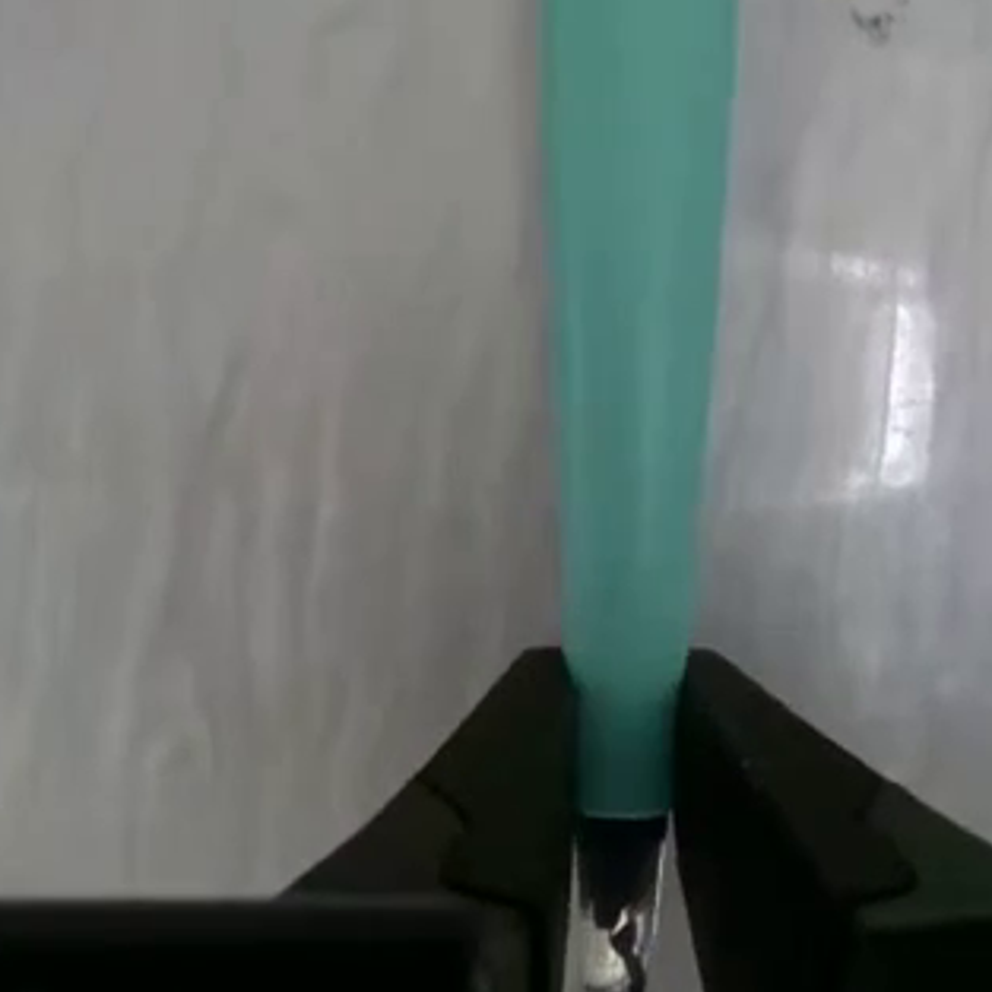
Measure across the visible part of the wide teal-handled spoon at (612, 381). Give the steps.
True size ≈ 1.4 cm
Opposite edges: (556, 381), (708, 381)
Size in the image = 708 - 556 = 152 px
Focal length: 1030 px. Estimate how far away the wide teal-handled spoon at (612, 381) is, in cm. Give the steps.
Depth = focal length × true size / size in the image = 1030 × 1.4 / 152 = 9.5 cm
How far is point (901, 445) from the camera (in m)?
0.10
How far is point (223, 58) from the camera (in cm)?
9.9
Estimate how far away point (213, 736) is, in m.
0.11
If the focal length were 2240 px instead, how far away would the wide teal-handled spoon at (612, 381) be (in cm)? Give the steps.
Depth = focal length × true size / size in the image = 2240 × 1.4 / 152 = 20.6 cm
